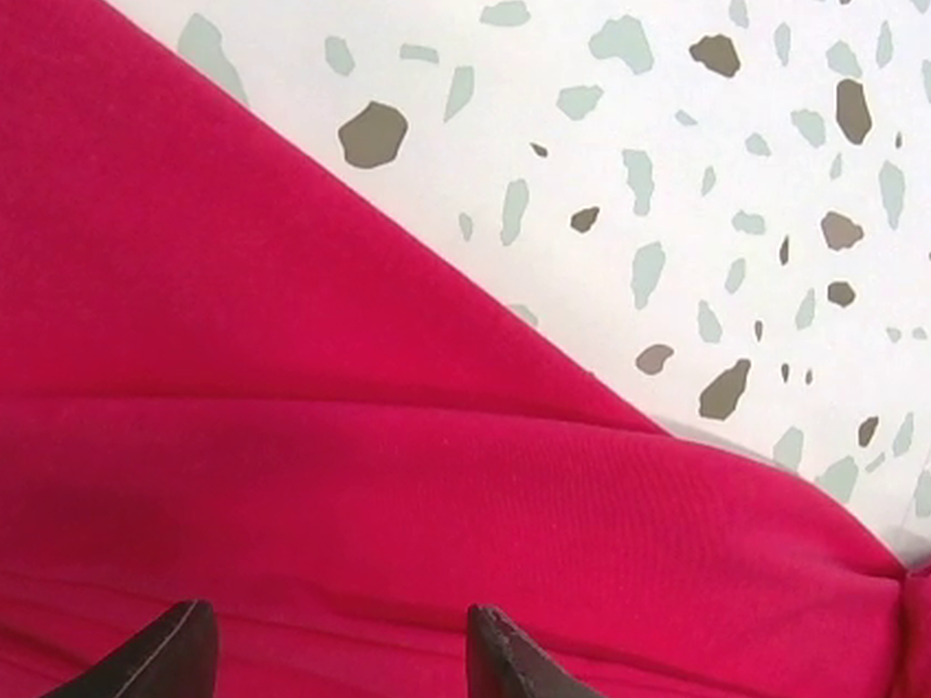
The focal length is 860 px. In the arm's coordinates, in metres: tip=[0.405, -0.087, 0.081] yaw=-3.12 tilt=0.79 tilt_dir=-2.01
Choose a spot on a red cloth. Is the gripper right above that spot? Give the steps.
Red cloth: at (328, 494)
Where the gripper would land: (236, 543)
Offset right in the picture ≈ 0.024 m
Offset up in the picture ≈ 0.009 m
Picture right, in the arm's axes = (cos(yaw), sin(yaw)) = (cos(-3.12), sin(-3.12)) = (-1.000, -0.022)
Picture up, in the arm's axes = (-sin(yaw), cos(yaw)) = (0.022, -1.000)
Move = offset right * picture right + offset up * picture up = 0.024 * (-1.000, -0.022) + 0.009 * (0.022, -1.000) = (-0.024, -0.010) m
Target = tip + move = (0.405, -0.087) + (-0.024, -0.010) = (0.381, -0.097) m
Length of the move = sqrt((-0.024)^2 + (-0.010)^2) = 0.026 m
Lined up (within 0.02 m)? 0.026 >= 0.02, so no
